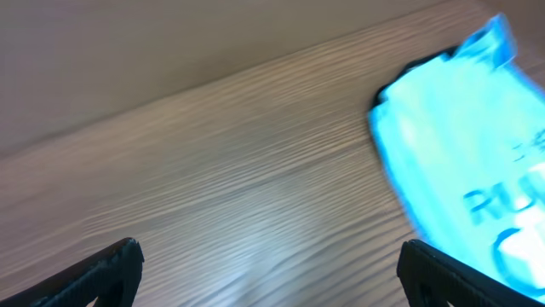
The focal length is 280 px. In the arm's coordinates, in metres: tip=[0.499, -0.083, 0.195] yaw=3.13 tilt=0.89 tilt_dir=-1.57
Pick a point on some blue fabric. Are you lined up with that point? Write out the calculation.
Blue fabric: at (456, 119)
Where the gripper would land if lowered straight down: (273, 276)
Error right in the image ≈ 0.214 m
Error up in the image ≈ 0.168 m
Image right, in the arm's axes = (cos(yaw), sin(yaw)) = (cos(3.13), sin(3.13)) = (-1.000, 0.012)
Image up, in the arm's axes = (-sin(yaw), cos(yaw)) = (-0.012, -1.000)
Move = error right × image right + error up × image up = 0.214 × (-1.000, 0.012) + 0.168 × (-0.012, -1.000) = (-0.216, -0.165) m
New position = tip + move = (0.499, -0.083) + (-0.216, -0.165) = (0.283, -0.248) m
Length of the move = √((-0.216)² + (-0.165)²) = 0.272 m
Lined up (within 0.02 m)? 0.272 ≥ 0.02, so no
